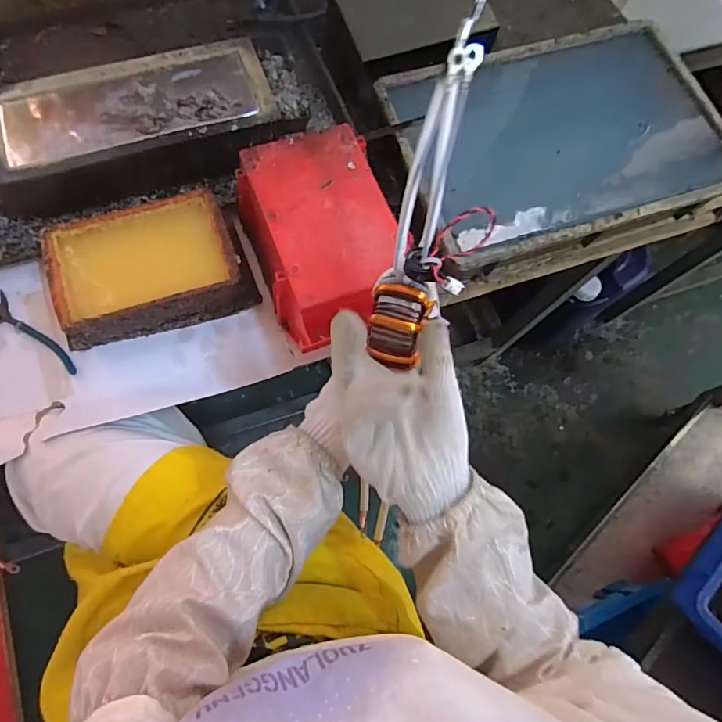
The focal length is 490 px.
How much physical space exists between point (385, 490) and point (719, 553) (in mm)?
665

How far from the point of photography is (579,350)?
1536 mm

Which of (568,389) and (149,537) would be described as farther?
(568,389)

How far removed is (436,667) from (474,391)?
3.903 feet

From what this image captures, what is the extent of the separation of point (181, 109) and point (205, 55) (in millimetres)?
94

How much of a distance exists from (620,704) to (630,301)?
54.78 inches

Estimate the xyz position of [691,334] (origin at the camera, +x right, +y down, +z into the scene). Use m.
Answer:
(1.007, -0.079, 1.623)

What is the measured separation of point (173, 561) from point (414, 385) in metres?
0.23

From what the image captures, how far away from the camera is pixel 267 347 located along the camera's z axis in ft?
1.90

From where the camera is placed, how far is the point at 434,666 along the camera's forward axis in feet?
0.95

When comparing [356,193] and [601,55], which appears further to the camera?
[601,55]

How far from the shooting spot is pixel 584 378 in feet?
5.02

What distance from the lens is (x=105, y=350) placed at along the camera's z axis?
55.5cm

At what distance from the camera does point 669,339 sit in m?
1.61

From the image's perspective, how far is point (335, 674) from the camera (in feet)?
0.95

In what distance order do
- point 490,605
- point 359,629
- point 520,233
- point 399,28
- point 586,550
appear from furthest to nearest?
point 586,550 → point 399,28 → point 520,233 → point 359,629 → point 490,605

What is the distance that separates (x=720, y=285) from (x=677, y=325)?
212 mm

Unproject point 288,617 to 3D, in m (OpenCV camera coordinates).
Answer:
(-0.064, 0.218, 0.410)

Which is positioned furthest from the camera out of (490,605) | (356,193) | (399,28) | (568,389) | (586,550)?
(568,389)

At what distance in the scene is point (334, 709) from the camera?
0.27 meters

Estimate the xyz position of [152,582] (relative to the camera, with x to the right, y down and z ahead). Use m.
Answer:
(-0.155, 0.164, 0.347)

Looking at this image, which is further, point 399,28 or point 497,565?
point 399,28

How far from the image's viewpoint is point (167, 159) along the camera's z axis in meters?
0.61
